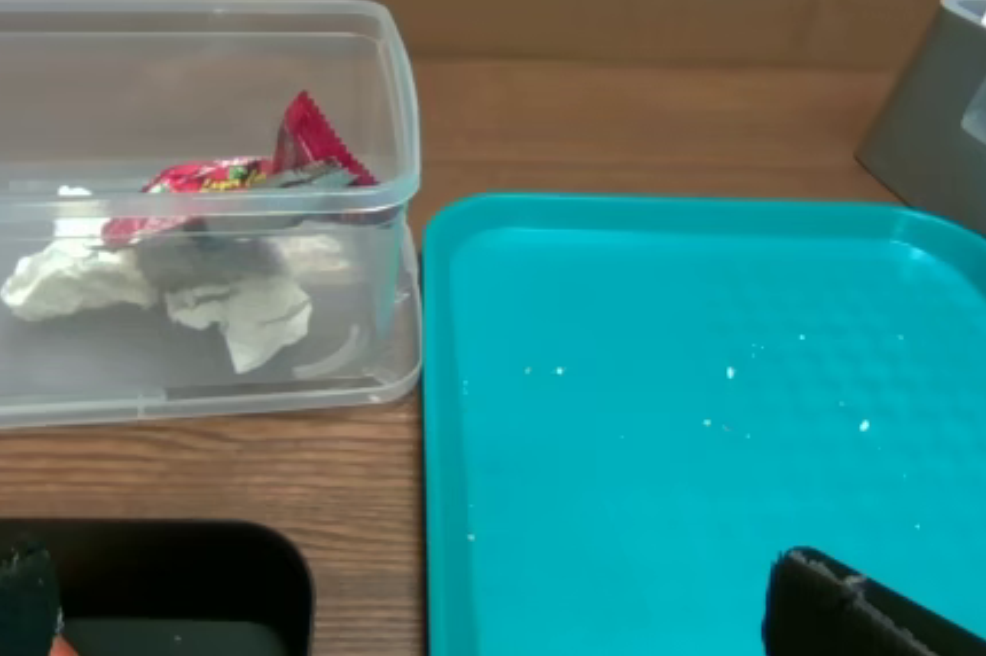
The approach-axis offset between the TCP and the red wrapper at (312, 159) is 16.8 centimeters.
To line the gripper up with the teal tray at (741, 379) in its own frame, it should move 14.4 centimeters right and 9.8 centimeters down.
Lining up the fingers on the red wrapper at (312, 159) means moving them 3.2 centimeters left and 1.1 centimeters up.
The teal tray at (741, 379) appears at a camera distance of 32.6 centimeters.
